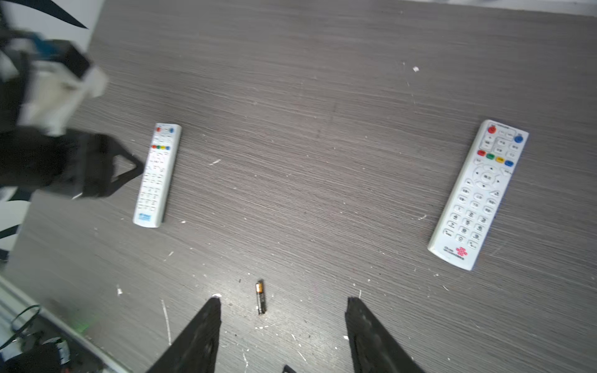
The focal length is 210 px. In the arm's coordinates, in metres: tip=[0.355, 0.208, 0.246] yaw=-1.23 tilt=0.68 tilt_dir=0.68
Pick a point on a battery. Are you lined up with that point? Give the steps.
Battery: pixel (260, 284)
Going straight down, the gripper lands at: (323, 250)
Gap right in the image ≈ -0.101 m
Gap up in the image ≈ -0.049 m
Image right, in the arm's axes = (cos(yaw), sin(yaw)) = (cos(-1.23), sin(-1.23)) = (0.334, -0.942)
Image up, in the arm's axes = (-sin(yaw), cos(yaw)) = (0.942, 0.334)
Move = gap right × image right + gap up × image up = -0.101 × (0.334, -0.942) + (-0.049) × (0.942, 0.334) = (-0.080, 0.079) m
Goal = tip + move = (0.355, 0.208) + (-0.080, 0.079) = (0.275, 0.287) m
Distance to move = √((-0.080)² + 0.079²) = 0.112 m
Lined up (within 0.02 m)? 0.112 ≥ 0.02, so no
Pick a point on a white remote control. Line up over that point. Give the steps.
White remote control: pixel (459, 236)
Going straight down, the gripper lands at: (323, 250)
Gap right in the image ≈ 0.169 m
Gap up in the image ≈ 0.023 m
Image right, in the arm's axes = (cos(yaw), sin(yaw)) = (cos(-1.23), sin(-1.23)) = (0.334, -0.942)
Image up, in the arm's axes = (-sin(yaw), cos(yaw)) = (0.942, 0.334)
Move = gap right × image right + gap up × image up = 0.169 × (0.334, -0.942) + 0.023 × (0.942, 0.334) = (0.078, -0.152) m
Goal = tip + move = (0.355, 0.208) + (0.078, -0.152) = (0.433, 0.056) m
Distance to move = √(0.078² + (-0.152)²) = 0.171 m
Already lined up (within 0.02 m)? 0.171 ≥ 0.02, so no
